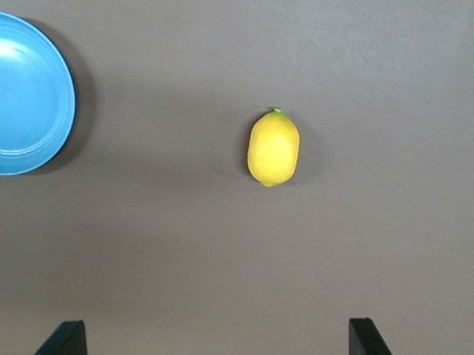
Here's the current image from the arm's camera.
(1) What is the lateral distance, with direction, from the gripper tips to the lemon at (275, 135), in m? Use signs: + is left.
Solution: -0.044
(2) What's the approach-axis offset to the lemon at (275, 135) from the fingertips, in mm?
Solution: 350
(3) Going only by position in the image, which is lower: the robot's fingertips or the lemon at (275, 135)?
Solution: the robot's fingertips
